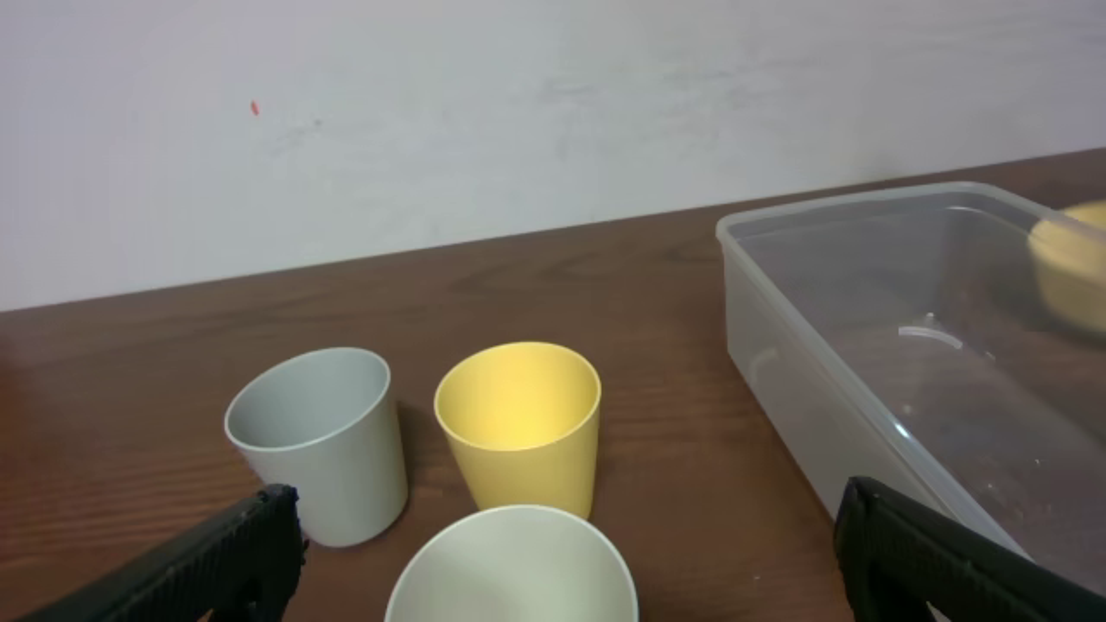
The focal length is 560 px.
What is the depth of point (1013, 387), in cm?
34.2
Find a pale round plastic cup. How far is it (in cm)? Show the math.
Position in the image: (308, 424)
Edge pixels: (278, 364), (398, 516)
Span in the image = sqrt((398 - 278)**2 + (516 - 364)**2) = 194 px
Physical span ~ 10.2 cm
Depth = focal length * physical span / span in the image = 560 * 10.2 / 194 = 29.4 cm
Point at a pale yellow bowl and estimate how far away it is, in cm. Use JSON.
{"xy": [1068, 251], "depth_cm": 29.4}
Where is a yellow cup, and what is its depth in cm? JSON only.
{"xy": [515, 399], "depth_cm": 30.0}
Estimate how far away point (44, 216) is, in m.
0.529
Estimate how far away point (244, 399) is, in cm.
27.3
